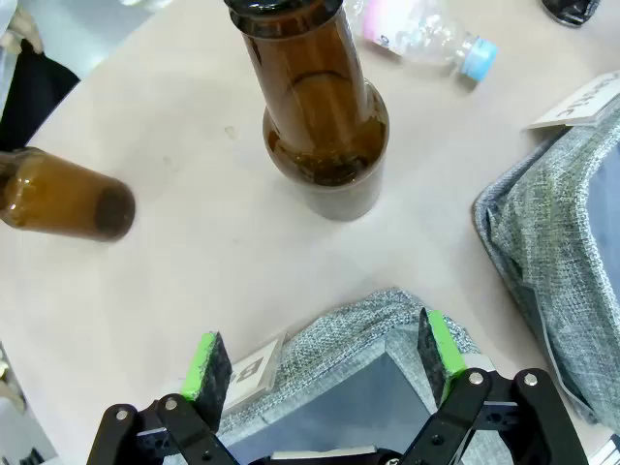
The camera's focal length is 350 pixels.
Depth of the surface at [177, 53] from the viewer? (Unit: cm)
28.2 centimeters

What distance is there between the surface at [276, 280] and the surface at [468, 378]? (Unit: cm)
17.4 centimeters

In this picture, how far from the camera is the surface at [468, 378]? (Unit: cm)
9.0 centimeters

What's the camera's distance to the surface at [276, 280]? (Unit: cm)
24.9 centimeters

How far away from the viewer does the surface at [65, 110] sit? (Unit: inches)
11.8 inches

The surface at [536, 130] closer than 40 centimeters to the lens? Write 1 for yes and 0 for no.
1

